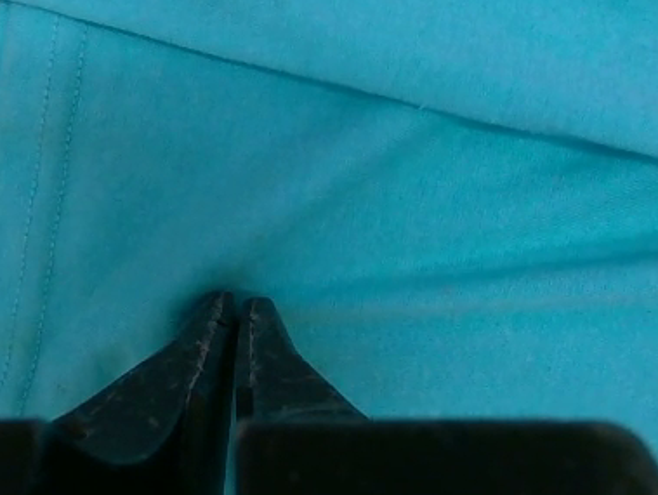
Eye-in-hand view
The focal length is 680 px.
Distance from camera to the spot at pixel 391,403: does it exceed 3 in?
yes

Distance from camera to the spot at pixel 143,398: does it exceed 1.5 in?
yes

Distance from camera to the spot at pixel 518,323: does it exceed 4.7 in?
yes

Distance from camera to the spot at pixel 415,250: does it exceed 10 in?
no

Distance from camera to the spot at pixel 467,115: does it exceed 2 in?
yes

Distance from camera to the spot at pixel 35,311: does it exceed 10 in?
no

